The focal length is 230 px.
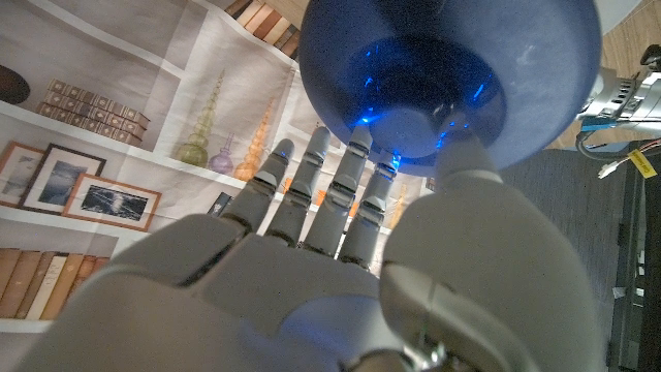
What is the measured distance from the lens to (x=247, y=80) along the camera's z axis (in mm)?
534

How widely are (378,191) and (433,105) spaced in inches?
1.92

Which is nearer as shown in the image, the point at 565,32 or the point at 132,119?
the point at 565,32

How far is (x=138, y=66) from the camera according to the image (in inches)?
17.02

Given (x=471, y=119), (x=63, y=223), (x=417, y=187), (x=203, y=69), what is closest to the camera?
(x=471, y=119)

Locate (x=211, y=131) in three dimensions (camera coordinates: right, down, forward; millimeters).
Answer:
(-265, -124, 497)

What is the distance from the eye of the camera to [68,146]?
38.9 cm

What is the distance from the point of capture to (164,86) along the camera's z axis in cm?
45.4

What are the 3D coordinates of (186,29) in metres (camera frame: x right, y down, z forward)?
(-0.301, -0.310, 0.470)

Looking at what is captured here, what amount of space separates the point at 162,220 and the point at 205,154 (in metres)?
0.145

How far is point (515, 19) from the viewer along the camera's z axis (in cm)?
8.1

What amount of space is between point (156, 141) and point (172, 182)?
7.9cm

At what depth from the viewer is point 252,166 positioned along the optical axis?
1.755 feet

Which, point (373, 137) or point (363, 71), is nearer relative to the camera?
point (363, 71)

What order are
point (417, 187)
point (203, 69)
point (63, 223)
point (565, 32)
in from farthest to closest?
point (417, 187) > point (203, 69) > point (63, 223) > point (565, 32)

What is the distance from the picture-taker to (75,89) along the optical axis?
39.4 centimetres

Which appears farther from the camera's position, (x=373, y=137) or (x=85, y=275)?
(x=85, y=275)

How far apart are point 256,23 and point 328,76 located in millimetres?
552

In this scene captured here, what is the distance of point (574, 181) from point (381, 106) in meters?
2.124

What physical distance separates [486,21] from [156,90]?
1.823 feet

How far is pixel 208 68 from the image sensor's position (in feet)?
1.620

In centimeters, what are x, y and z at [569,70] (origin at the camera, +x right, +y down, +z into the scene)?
(9.0, -4.3, 8.8)

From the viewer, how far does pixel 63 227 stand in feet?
1.271
